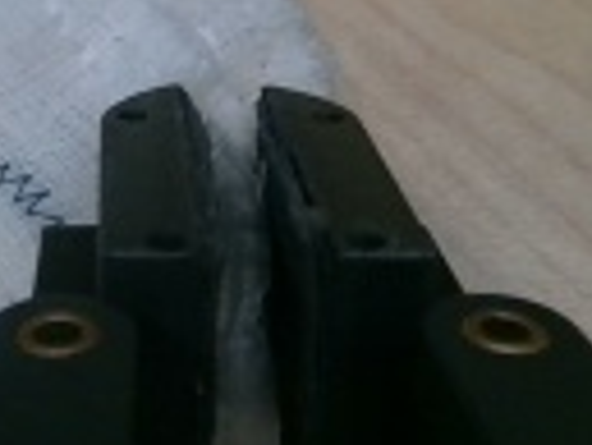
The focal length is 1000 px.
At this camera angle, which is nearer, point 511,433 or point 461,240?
point 511,433

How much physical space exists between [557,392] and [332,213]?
20 mm

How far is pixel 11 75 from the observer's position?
0.303 feet

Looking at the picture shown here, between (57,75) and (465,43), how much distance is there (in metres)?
0.056

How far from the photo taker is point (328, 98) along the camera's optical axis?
10.5cm

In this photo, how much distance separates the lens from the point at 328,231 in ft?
0.247

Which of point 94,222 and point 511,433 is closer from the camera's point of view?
point 511,433

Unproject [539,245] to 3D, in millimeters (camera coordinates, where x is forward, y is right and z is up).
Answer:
(120, 27, -2)

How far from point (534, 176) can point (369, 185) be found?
0.154ft

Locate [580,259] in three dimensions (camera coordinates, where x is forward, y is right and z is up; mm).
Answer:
(120, 31, -4)

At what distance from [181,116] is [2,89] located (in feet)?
0.060

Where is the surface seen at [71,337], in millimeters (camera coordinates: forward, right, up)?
(68, -15, -8)

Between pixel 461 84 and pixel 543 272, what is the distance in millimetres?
24

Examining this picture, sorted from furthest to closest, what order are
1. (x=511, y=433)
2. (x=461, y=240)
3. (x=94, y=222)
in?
(x=461, y=240)
(x=94, y=222)
(x=511, y=433)

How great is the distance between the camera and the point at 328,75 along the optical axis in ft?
0.361

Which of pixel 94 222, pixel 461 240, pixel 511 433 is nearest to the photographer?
pixel 511 433

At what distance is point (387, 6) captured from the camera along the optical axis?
127mm

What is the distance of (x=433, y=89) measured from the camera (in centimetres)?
12.5

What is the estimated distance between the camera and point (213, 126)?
94 mm

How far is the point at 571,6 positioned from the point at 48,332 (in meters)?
0.088

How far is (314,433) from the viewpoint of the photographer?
0.253 ft

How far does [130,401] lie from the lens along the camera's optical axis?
61 mm
